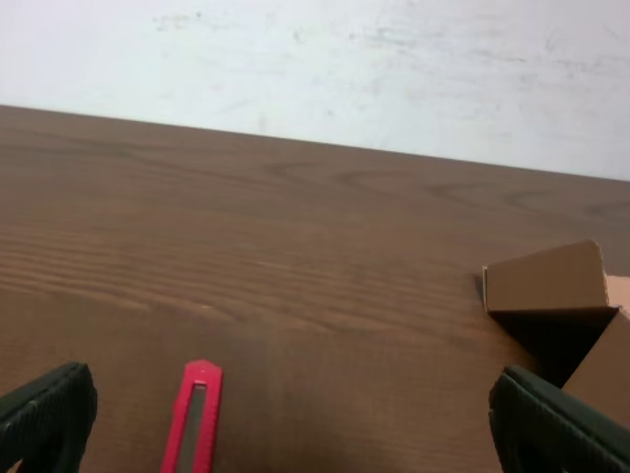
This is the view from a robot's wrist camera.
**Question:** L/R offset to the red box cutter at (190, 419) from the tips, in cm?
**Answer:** Left by 5.6 cm

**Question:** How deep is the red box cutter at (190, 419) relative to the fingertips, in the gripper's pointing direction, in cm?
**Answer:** Around 10.2 cm

